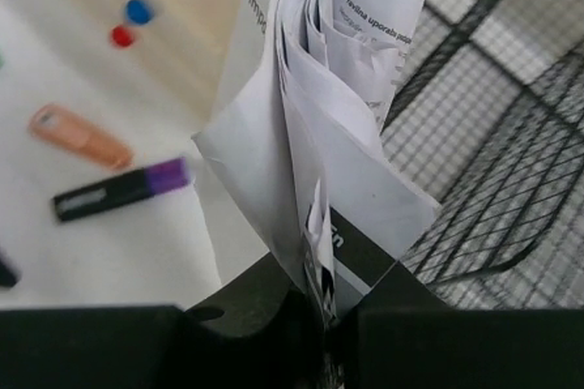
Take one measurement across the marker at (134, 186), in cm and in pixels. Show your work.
Physical size ≈ 10.6 cm
Opposite edges: (54, 210), (188, 171)
Apparent size = √((188 - 54)² + (210 - 171)²) = 140 px
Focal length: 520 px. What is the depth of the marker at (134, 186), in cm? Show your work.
Distance = focal length · physical size / apparent size = 520 · 10.6 / 140 = 39.4 cm
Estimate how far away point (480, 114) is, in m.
0.540
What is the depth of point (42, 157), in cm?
42.2
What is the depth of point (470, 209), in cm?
49.5
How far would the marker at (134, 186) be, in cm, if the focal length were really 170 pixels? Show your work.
Distance = focal length · physical size / apparent size = 170 · 10.6 / 140 = 12.9 cm
